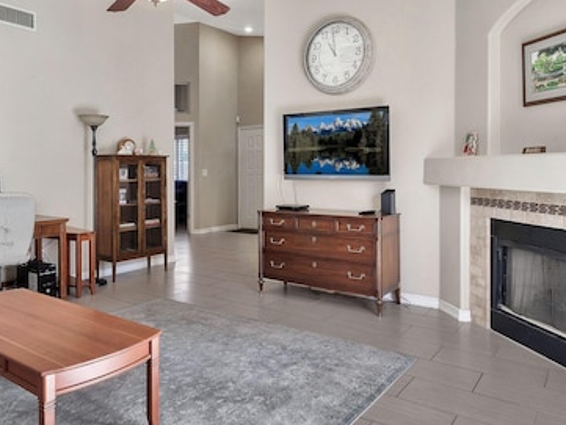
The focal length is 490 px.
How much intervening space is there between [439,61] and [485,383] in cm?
262

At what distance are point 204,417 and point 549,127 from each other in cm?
293

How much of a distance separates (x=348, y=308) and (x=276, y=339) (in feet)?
3.52

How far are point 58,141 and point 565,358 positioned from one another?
461cm

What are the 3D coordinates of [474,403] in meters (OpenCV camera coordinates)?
(0.99, 1.00, 2.72)

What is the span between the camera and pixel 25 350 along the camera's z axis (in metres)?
2.00

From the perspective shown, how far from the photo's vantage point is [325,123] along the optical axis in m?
4.71

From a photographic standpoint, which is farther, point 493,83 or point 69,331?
point 493,83

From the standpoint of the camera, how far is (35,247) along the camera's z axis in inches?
183

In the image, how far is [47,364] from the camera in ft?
6.16

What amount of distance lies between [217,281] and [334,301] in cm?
138

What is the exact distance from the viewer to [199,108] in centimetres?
865

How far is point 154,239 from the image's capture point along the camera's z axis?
579cm

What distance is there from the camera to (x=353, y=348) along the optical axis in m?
3.40

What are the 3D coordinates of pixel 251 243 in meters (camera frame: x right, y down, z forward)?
(-0.52, 0.49, 7.86)

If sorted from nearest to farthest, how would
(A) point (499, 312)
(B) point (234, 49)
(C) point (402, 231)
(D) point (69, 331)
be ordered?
(D) point (69, 331)
(A) point (499, 312)
(C) point (402, 231)
(B) point (234, 49)

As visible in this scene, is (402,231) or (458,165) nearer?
(458,165)

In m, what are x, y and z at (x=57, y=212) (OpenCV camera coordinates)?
(-2.32, 0.00, 4.83)

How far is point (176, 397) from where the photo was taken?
2.61 meters

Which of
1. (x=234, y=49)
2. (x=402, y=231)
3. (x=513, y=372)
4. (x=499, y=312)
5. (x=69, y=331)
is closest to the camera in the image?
(x=69, y=331)

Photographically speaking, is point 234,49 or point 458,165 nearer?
point 458,165

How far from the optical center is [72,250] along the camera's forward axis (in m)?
4.97

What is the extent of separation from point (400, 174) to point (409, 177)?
0.29 feet
